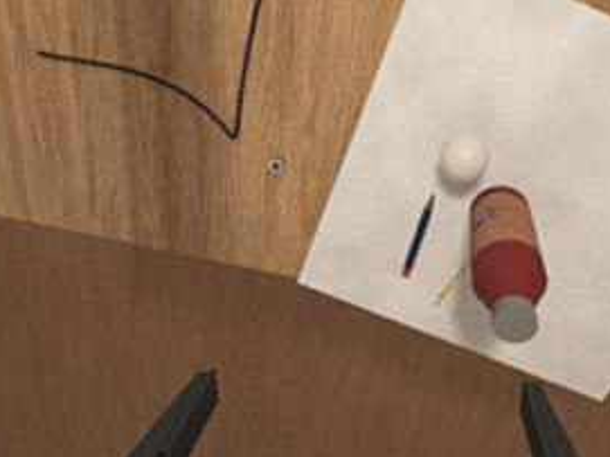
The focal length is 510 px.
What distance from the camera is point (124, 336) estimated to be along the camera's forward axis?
73.81 inches

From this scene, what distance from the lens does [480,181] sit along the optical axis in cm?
44.0

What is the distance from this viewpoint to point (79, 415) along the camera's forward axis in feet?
7.06

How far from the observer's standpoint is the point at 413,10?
1.259ft

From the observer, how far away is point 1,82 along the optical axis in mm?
530

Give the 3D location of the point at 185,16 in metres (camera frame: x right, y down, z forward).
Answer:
(-0.097, -0.182, 0.444)

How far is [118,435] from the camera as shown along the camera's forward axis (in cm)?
216.0

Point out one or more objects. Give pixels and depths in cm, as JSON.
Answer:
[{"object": "bottle", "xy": [507, 262], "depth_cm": 34.2}, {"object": "ball", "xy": [464, 158], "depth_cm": 39.1}, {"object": "pencil", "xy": [417, 237], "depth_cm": 47.8}]

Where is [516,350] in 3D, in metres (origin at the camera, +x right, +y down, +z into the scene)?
(0.229, 0.130, 0.523)

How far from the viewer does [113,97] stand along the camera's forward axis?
1.654ft

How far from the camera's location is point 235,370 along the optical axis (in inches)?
71.87
